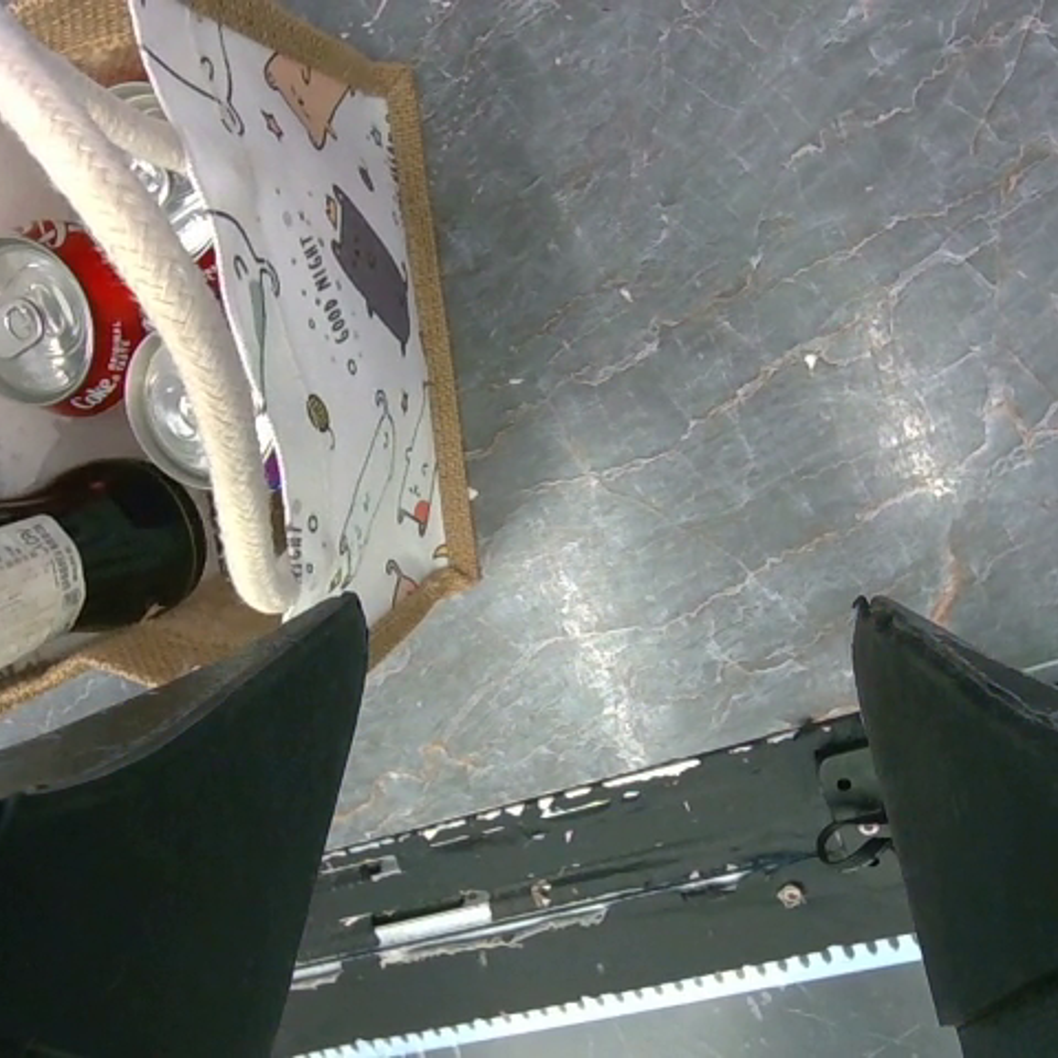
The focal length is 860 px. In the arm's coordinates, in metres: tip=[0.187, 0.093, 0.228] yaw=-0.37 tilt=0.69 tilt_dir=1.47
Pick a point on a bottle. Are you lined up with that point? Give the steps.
Bottle: at (95, 552)
Where the gripper would land if lowered vertically: (722, 454)
Offset right in the image ≈ -0.187 m
Offset up in the image ≈ -0.020 m
Image right, in the arm's axes = (cos(yaw), sin(yaw)) = (cos(-0.37), sin(-0.37)) = (0.932, -0.362)
Image up, in the arm's axes = (-sin(yaw), cos(yaw)) = (0.362, 0.932)
Move = offset right × image right + offset up × image up = -0.187 × (0.932, -0.362) + (-0.020) × (0.362, 0.932) = (-0.182, 0.049) m
Goal = tip + move = (0.187, 0.093) + (-0.182, 0.049) = (0.005, 0.142) m
Length of the move = √((-0.182)² + 0.049²) = 0.188 m
Lined up (within 0.02 m)? 0.188 ≥ 0.02, so no
